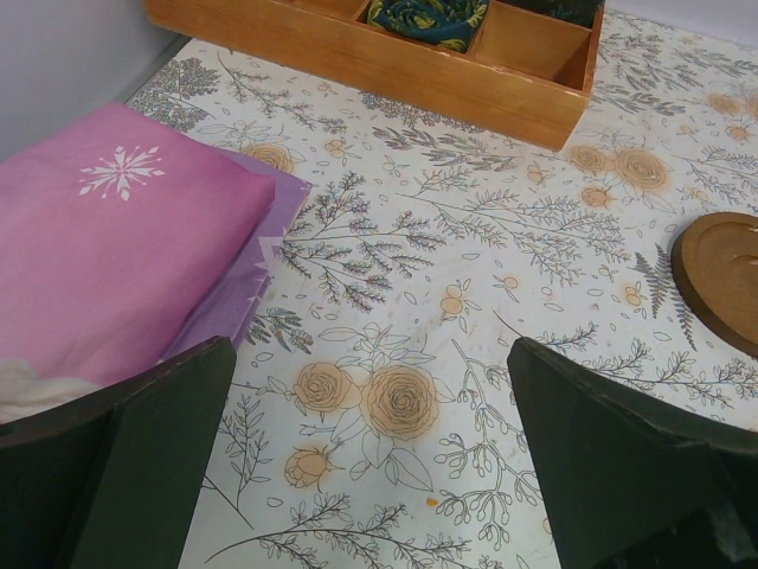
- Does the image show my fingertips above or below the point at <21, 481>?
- The fingertips appear above the point at <21, 481> in the image.
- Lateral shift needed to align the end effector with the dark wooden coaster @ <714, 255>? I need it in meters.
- Roughly 0.223 m right for the dark wooden coaster @ <714, 255>.
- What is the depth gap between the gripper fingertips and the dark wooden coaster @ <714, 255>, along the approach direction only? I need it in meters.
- About 0.127 m along the axis.
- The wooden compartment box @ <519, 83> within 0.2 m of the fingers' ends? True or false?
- false
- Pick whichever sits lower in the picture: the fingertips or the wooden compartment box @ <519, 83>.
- In the picture, the fingertips appear lower than the wooden compartment box @ <519, 83>.
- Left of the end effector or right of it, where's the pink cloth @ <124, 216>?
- Looks like left.
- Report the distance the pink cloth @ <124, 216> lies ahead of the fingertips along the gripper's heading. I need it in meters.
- 0.085 m in the pointing direction.
